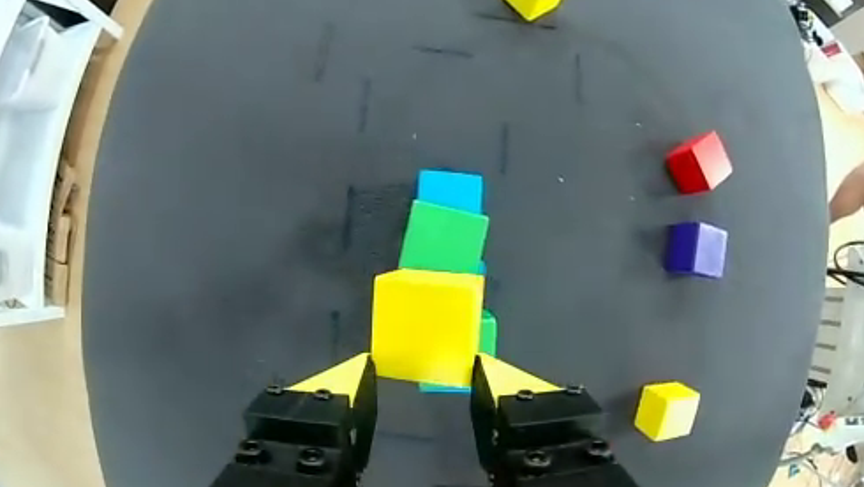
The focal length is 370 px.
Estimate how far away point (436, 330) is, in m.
0.106
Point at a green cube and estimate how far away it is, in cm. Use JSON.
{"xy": [446, 237], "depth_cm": 14.4}
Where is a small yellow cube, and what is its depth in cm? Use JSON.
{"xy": [665, 412], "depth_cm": 16.7}
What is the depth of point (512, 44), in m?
0.214
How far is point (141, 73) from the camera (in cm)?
20.9
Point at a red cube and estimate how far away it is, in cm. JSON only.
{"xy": [697, 164], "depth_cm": 18.0}
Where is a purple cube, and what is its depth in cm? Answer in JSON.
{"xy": [697, 244], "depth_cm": 17.5}
